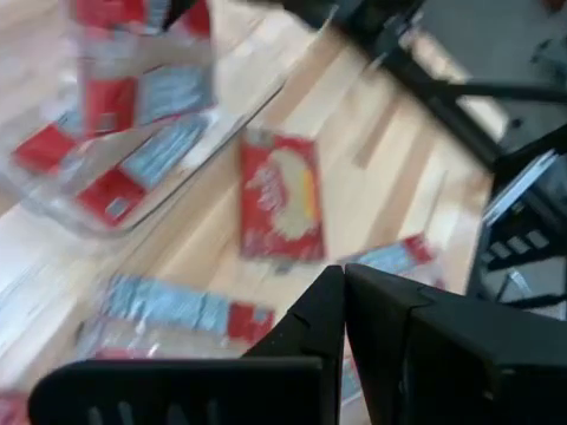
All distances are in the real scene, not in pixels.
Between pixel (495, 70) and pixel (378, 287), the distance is 321 centimeters.
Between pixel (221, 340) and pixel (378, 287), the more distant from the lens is pixel (221, 340).
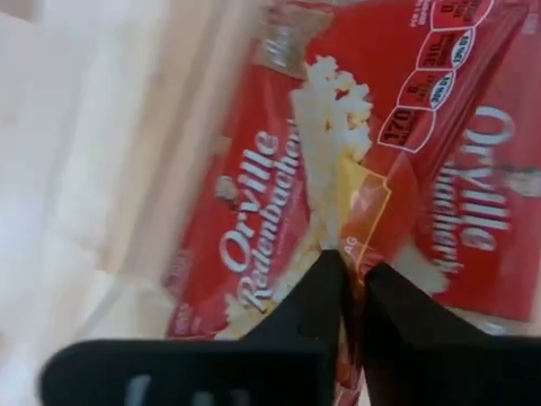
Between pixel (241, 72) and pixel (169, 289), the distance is 14 centimeters.
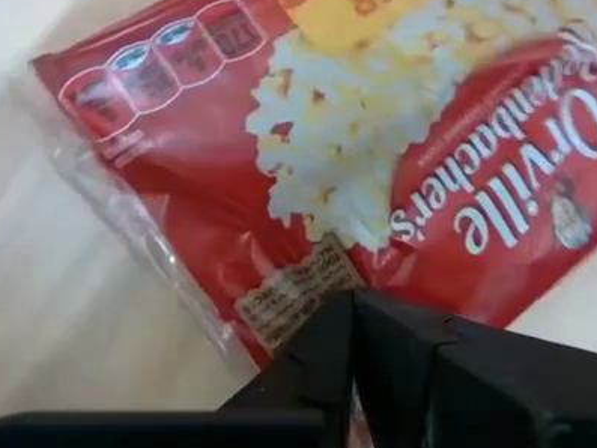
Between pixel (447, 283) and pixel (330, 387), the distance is 5 centimeters.
